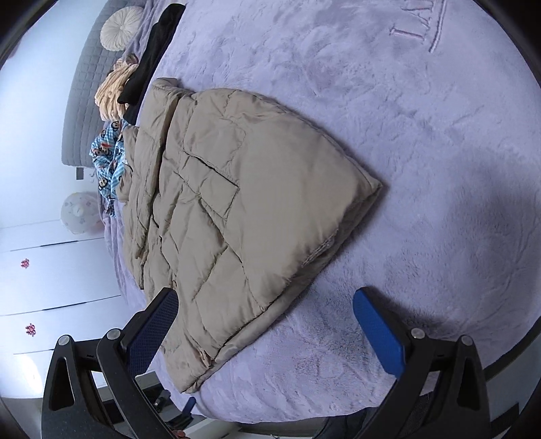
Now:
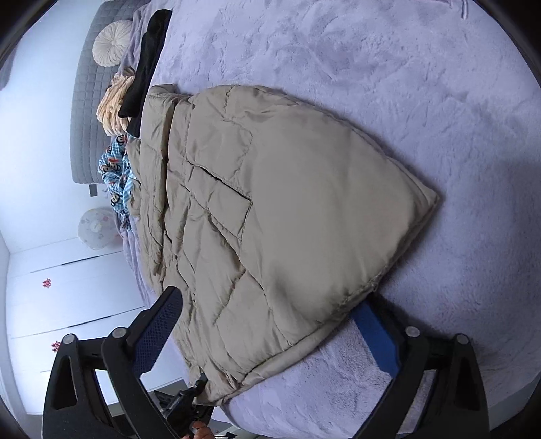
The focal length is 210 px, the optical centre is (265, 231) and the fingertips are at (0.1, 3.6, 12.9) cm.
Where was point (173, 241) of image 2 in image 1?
[160, 224]
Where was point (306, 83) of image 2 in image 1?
[295, 96]
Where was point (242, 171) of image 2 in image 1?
[234, 162]
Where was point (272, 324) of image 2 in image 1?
[247, 291]
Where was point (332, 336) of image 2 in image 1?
[295, 303]
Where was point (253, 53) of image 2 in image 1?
[255, 63]
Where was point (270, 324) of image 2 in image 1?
[246, 292]
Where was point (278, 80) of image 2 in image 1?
[273, 90]
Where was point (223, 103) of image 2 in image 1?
[224, 103]
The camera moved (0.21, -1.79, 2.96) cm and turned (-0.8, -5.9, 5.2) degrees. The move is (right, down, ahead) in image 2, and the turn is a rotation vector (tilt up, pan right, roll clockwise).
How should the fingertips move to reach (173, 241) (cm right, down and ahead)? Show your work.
Match in image 1: (160, 224)
Lens distortion: too large to triangulate
Depth by eye ~ 29.5 cm
Right of the camera ~ -13.9 cm
Down from the camera ~ 1.6 cm
From the fingertips = (right, down, depth) - fingertips = (-13.9, 1.6, 29.5) - (0.1, 3.6, 12.9) = (-14.0, -2.0, 16.6) cm
Between the fingers? no
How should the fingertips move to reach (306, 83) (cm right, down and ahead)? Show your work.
Match in image 1: (295, 96)
Lens distortion: too large to triangulate
Depth by eye ~ 11.1 cm
Right of the camera ~ 2.7 cm
Down from the camera ~ -9.7 cm
From the fingertips = (right, down, depth) - fingertips = (2.7, -9.7, 11.1) - (0.1, 3.6, 12.9) = (2.6, -13.3, -1.8) cm
Between the fingers? no
